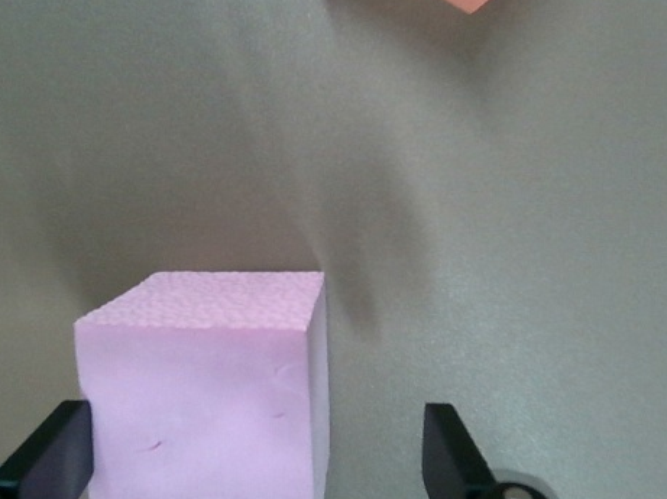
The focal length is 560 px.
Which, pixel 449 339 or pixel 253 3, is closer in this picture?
pixel 253 3

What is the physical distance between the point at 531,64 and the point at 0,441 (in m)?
0.232

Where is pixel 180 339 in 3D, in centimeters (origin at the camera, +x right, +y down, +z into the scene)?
(-3.8, 2.2, 13.7)

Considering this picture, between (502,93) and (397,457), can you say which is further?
(397,457)

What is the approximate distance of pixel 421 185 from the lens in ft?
0.623

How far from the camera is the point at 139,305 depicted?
15.4cm

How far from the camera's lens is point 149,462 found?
0.142 m

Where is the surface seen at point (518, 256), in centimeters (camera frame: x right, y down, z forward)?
(6.2, 0.2, 19.4)

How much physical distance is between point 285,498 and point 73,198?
0.397ft

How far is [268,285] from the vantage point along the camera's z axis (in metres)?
0.177

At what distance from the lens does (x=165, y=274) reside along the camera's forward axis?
19.2 cm

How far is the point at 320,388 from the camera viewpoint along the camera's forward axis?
168 millimetres

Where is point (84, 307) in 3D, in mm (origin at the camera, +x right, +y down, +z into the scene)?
(-89, 21, 196)

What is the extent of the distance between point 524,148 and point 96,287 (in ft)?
0.508

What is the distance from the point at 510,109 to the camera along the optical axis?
7.31 inches

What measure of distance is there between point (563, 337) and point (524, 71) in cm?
9.1

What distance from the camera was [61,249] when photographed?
192mm

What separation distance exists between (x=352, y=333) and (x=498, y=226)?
62mm

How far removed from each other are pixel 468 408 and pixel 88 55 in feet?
0.587

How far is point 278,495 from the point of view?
145 mm
